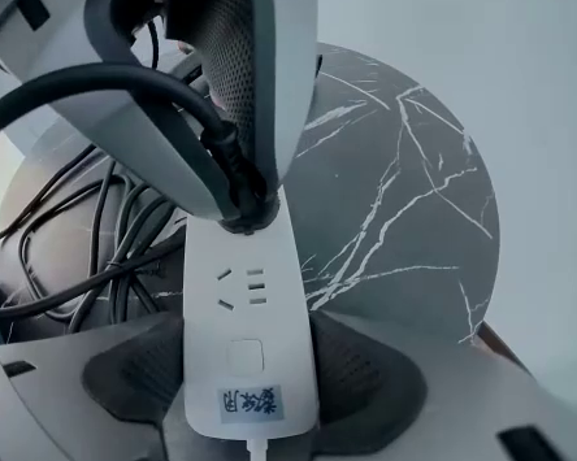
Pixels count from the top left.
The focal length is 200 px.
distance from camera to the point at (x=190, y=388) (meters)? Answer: 0.065 meters.
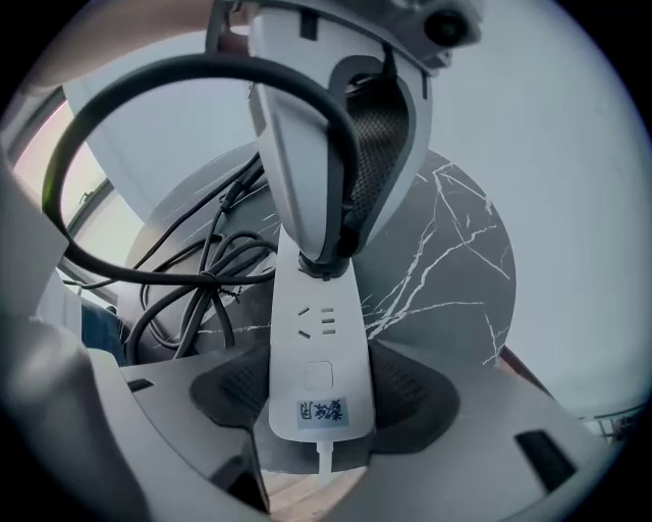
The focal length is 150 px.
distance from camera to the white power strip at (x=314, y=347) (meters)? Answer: 0.081 meters.
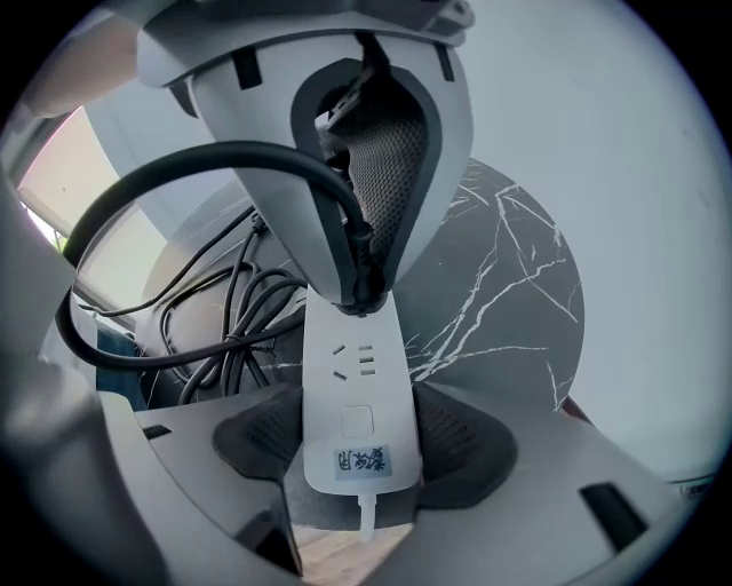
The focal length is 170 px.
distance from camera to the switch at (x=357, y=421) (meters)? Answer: 0.072 meters.
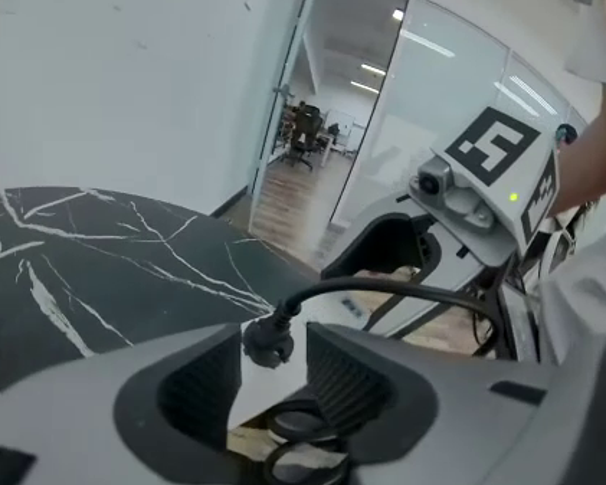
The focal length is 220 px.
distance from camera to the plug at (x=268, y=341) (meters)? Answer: 0.128 meters.
